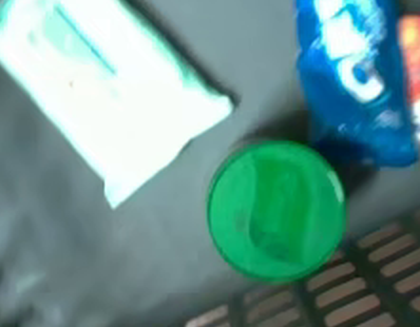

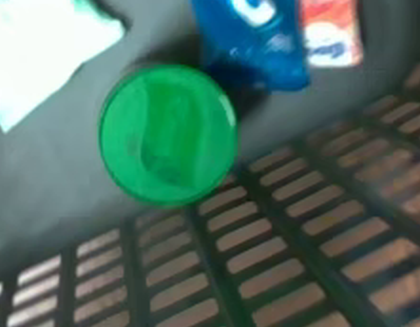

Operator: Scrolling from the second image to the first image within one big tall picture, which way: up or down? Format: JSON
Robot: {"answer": "up"}
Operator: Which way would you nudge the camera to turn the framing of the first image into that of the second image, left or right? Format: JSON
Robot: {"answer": "right"}
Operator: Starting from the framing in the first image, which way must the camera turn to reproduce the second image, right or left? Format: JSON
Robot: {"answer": "right"}
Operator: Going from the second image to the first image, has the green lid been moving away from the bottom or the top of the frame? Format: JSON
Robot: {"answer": "the top"}
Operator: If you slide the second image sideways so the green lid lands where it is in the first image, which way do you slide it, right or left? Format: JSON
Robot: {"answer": "right"}
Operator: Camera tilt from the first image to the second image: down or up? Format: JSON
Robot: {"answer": "down"}
